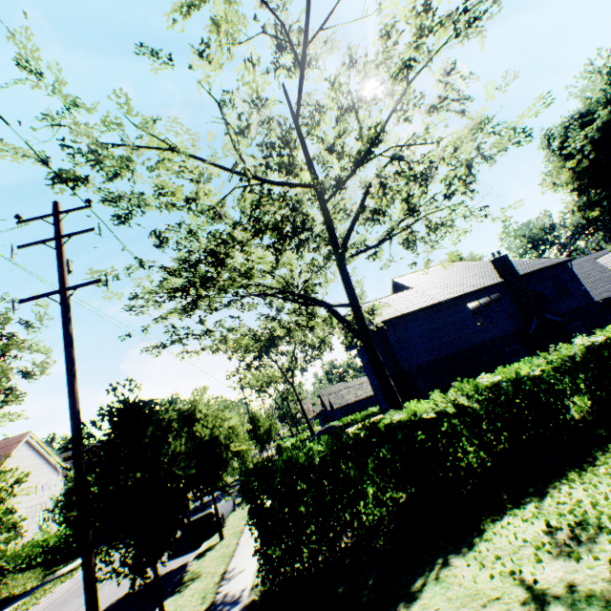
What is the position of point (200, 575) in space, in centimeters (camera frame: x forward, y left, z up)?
(1119, 386, -988)

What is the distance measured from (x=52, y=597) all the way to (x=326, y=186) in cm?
2385

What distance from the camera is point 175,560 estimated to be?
46.8 feet

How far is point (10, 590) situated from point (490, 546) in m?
29.7

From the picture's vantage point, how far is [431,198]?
10031 millimetres

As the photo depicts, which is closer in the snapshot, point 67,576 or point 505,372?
point 505,372

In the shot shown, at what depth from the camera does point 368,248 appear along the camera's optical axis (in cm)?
1113

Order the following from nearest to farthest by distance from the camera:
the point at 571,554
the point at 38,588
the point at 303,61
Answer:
the point at 571,554 < the point at 303,61 < the point at 38,588

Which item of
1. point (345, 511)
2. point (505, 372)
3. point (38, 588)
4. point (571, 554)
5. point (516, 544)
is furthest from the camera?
point (38, 588)

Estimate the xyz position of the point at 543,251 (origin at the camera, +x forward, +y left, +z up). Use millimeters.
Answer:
(69188, -53945, 12216)

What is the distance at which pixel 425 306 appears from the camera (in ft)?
68.6

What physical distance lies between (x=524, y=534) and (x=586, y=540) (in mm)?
1050

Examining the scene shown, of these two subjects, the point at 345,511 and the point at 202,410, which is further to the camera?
the point at 202,410

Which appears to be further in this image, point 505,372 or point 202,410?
point 202,410

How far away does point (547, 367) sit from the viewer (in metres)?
10.1

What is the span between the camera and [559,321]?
67.1 ft

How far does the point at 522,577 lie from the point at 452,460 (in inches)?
156

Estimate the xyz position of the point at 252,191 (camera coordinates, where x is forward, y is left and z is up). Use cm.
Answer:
(880, 153, 329)

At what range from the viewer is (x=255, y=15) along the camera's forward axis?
617cm

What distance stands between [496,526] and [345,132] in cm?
1061

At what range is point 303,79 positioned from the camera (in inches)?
289

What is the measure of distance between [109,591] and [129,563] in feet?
30.3

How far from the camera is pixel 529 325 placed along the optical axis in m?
20.2
